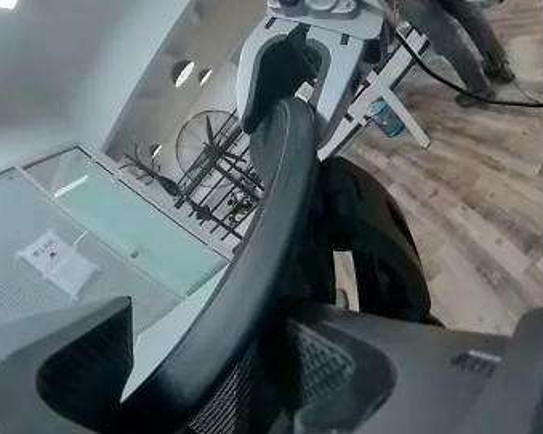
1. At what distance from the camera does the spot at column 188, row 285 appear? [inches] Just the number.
95.3
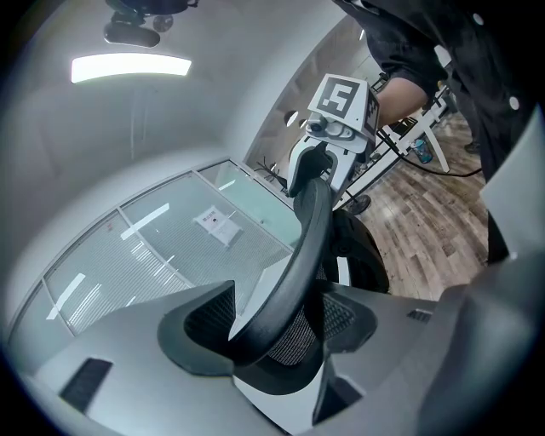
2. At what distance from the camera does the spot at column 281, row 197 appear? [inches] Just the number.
100.1
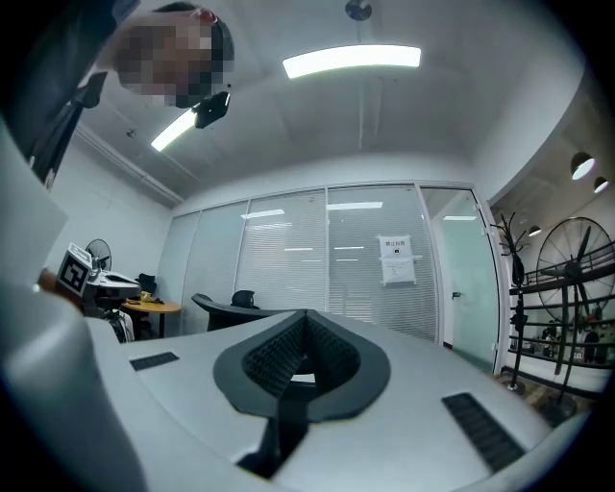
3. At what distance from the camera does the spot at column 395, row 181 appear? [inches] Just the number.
59.7
